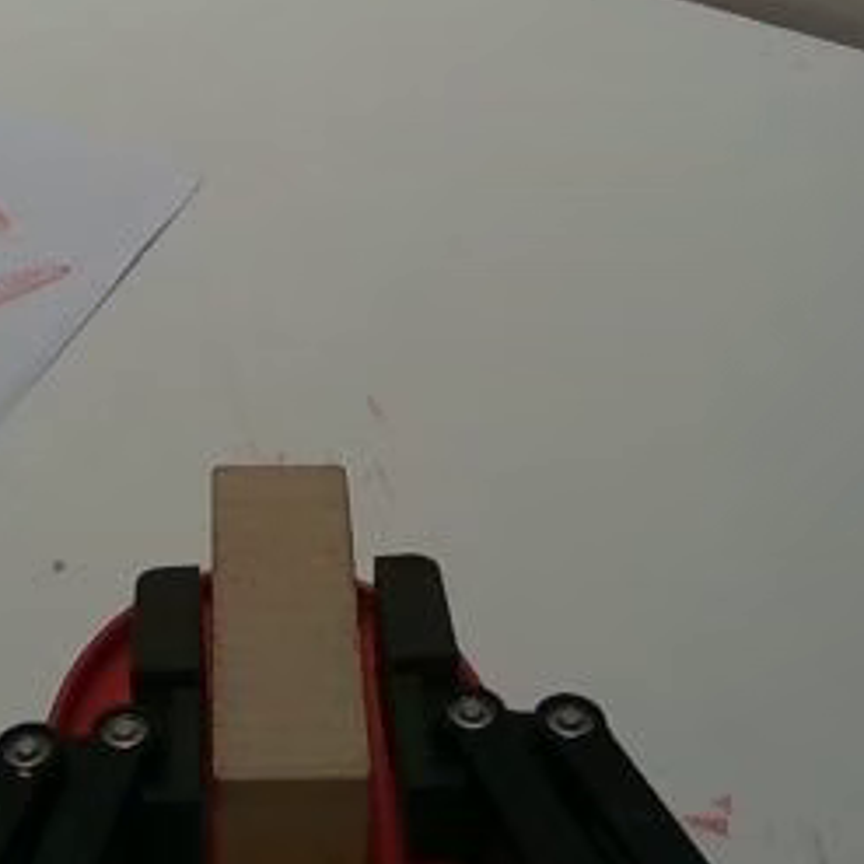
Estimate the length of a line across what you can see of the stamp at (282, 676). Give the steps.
Real size ≈ 1.6 cm
Edges: (211, 676), (362, 676)
Size in the image = 362 − 211 = 151 px
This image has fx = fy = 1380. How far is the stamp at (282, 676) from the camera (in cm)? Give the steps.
Distance = focal length × real size / size in the image = 1380 × 1.6 / 151 = 14.6 cm
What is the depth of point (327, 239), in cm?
27.1
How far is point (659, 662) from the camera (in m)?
0.206
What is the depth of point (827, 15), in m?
0.366
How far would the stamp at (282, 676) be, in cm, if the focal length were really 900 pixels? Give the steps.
Distance = focal length × real size / size in the image = 900 × 1.6 / 151 = 9.5 cm
